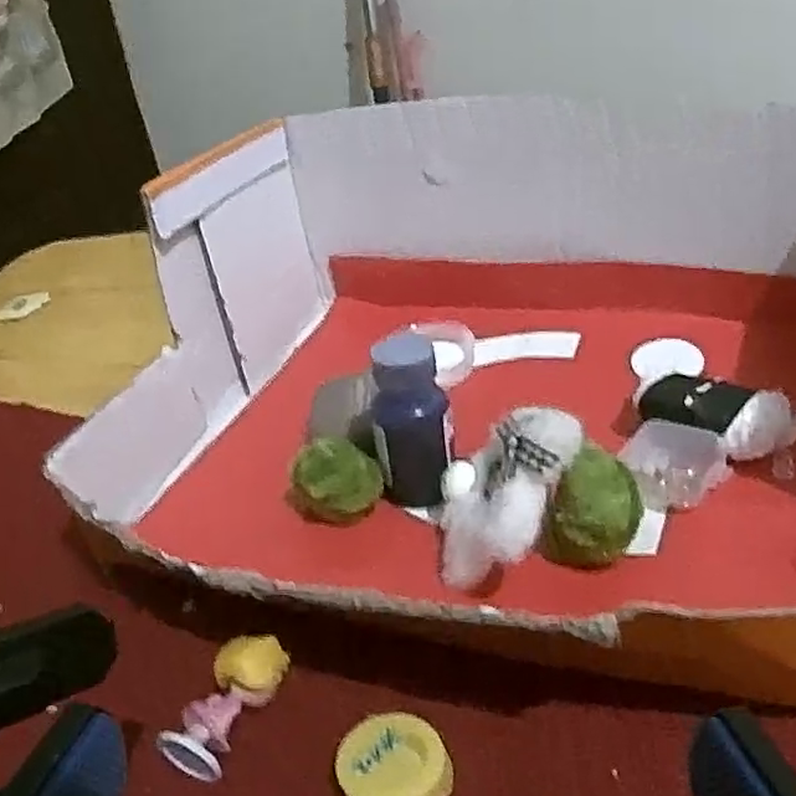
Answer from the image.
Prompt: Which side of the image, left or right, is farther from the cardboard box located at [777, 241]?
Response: left

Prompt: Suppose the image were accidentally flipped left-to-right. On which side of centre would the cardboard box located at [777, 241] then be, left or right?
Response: left

